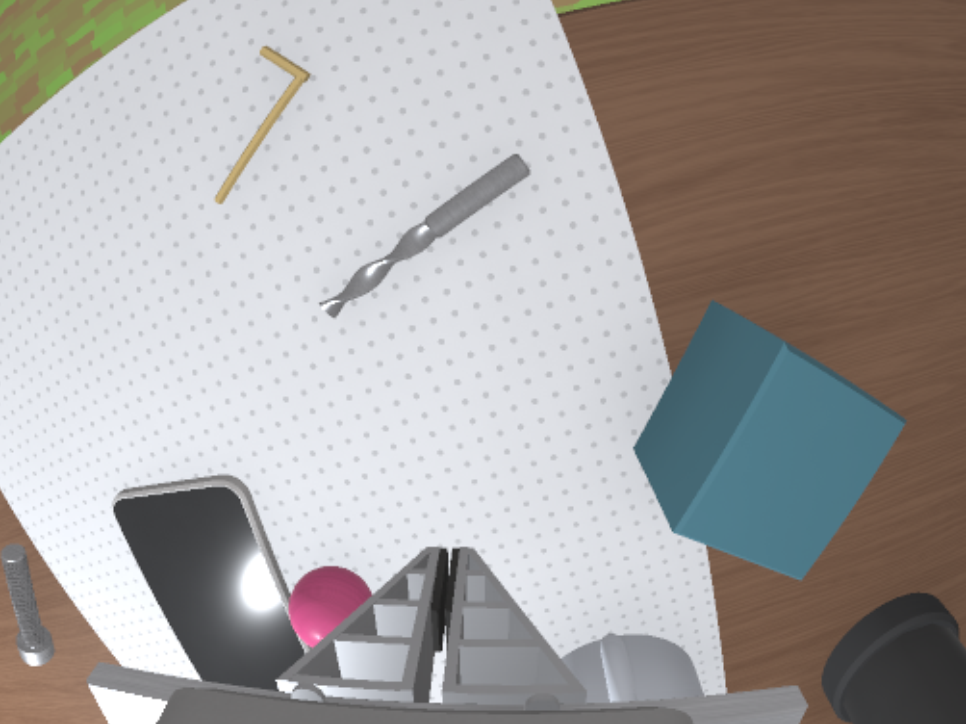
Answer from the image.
Give the straight-line distance between the phone and the tool tip. Tell me briefly. My estimate: 167 mm.
Give me the fingertip distance to the block. Answer in a sentence. It measures 93 mm.
How far forward, along the gripper's axis, is the drill bit from the tips of the jaws? Tell me briefly. Roughly 85 mm ahead of the tips.
Move the end effector until it points at the hex key — how far in each direction, sideways and vertical? Answer in a sentence. Move the gripper 68 mm to the left and 114 mm up.
Which side of the fingers is the bolt on, and how far over? Answer in a sentence. It's 255 mm to the left.
The drill bit sideways from the fingers: how far? Tell me briefly. 11 mm to the left or so.
gripper to the ball move?? left right up down fwd back
Answer in a sentence. I'd say 57 mm to the left, 66 mm down and 67 mm forward.
